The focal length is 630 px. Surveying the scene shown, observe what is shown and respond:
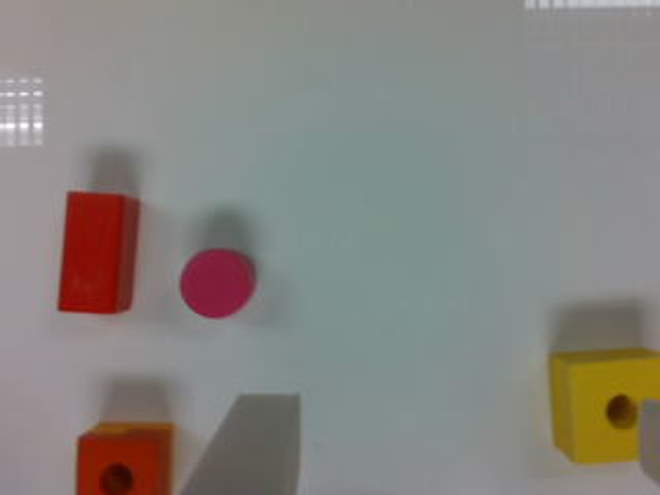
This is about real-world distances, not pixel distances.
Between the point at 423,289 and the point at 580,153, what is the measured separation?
0.11 meters

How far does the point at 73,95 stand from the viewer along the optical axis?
338 mm

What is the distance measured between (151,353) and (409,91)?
0.642 ft

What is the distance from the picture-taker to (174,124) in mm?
338

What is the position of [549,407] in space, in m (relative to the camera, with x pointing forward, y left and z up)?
(0.337, -0.115, -0.085)

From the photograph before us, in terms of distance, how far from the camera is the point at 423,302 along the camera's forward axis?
0.34 metres

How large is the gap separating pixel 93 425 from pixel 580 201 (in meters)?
0.28

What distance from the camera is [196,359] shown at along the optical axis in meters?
0.34

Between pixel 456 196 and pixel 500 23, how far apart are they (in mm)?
94

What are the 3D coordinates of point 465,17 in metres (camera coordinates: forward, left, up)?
(0.336, -0.071, 0.121)

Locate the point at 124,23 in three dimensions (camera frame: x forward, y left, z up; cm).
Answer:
(33.8, 10.9, 11.8)

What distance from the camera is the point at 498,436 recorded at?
337 mm

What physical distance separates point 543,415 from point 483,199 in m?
0.12

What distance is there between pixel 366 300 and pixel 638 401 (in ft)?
0.46

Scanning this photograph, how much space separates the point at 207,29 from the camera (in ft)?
1.11

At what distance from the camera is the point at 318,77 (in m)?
0.34

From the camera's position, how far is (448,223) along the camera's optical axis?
13.25 inches

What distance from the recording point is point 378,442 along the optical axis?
338mm
